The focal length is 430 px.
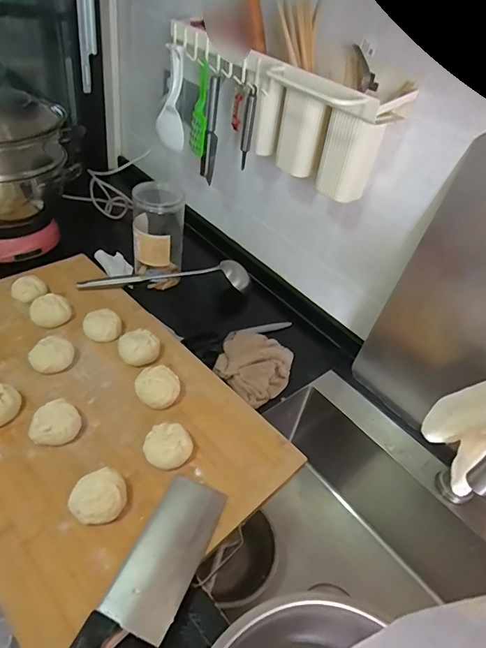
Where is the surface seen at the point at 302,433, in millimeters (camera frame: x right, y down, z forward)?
(128, 236, 921)

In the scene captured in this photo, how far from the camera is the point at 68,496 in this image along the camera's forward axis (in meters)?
0.53

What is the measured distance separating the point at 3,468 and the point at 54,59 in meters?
1.10

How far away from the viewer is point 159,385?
0.66 meters

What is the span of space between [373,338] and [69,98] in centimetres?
110.7

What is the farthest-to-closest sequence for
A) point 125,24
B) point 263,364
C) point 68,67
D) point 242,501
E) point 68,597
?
1. point 68,67
2. point 125,24
3. point 263,364
4. point 242,501
5. point 68,597

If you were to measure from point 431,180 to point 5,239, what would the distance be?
2.604ft

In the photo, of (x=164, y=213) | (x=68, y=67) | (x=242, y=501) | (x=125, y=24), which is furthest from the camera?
(x=68, y=67)

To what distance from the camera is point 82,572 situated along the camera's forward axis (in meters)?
0.49

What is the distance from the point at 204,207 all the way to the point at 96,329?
43.5cm

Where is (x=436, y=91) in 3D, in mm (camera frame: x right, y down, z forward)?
(262, -313, 579)

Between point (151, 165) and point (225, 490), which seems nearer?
point (225, 490)

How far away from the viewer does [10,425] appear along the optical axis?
60.4 centimetres

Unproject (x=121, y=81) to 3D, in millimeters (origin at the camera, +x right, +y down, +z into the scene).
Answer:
(-322, -640, 1132)

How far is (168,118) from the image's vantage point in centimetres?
85.0

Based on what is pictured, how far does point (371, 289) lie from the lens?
78.8cm

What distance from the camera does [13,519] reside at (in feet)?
1.68

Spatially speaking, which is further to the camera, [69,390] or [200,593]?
[69,390]

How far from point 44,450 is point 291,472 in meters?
0.34

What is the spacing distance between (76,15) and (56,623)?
48.98 inches

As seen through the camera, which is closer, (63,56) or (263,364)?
(263,364)

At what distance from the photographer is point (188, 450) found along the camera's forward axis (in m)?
0.59

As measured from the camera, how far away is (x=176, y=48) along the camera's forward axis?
77.3cm
